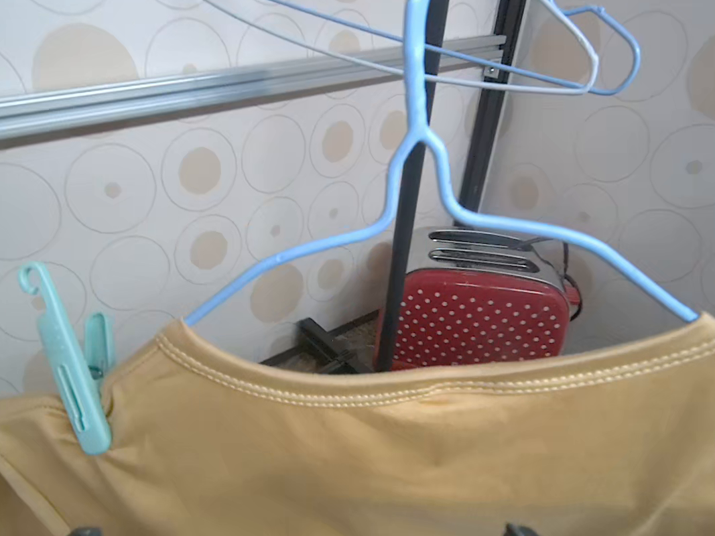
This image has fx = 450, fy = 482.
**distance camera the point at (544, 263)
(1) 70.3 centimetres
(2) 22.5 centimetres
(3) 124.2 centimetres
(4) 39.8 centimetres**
1

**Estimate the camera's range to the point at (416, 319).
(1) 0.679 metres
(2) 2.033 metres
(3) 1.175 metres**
1

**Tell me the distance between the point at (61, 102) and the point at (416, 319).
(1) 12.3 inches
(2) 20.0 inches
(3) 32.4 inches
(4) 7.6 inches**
2

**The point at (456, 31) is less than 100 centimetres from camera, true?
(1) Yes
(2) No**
1

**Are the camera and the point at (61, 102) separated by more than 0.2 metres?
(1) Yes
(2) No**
1

